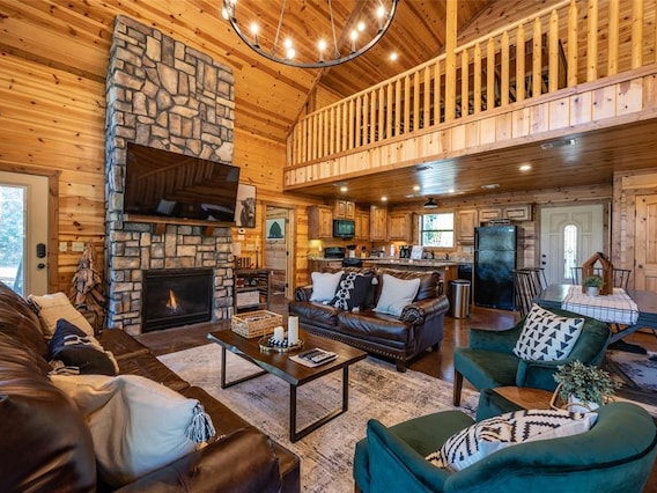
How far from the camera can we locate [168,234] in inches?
175

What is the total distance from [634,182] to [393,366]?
4.77m

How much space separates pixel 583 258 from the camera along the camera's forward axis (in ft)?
20.6

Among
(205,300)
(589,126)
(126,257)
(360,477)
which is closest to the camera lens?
(360,477)

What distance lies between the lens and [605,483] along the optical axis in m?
0.73

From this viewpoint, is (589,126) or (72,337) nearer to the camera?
(72,337)

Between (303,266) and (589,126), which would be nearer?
(589,126)

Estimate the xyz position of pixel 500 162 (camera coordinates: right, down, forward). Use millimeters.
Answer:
(2372, -1165, 4507)

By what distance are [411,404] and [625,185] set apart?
16.6 ft

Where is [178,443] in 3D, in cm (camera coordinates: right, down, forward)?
(-43, 56, 88)

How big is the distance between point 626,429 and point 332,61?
2819 mm

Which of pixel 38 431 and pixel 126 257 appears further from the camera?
pixel 126 257

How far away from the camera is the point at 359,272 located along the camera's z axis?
4.09m

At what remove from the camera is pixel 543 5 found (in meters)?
5.94

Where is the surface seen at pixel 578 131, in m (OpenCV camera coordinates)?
(2.52, -1.17, 3.33)

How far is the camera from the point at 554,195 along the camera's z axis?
6526 mm

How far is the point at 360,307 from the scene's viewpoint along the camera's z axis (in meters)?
3.81

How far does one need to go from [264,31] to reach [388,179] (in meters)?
3.05

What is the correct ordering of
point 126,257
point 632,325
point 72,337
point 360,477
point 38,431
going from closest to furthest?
point 38,431
point 360,477
point 72,337
point 632,325
point 126,257

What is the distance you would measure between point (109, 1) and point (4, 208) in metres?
2.79

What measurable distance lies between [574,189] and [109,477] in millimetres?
7809

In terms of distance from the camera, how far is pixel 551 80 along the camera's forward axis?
343cm

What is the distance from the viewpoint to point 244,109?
566 centimetres
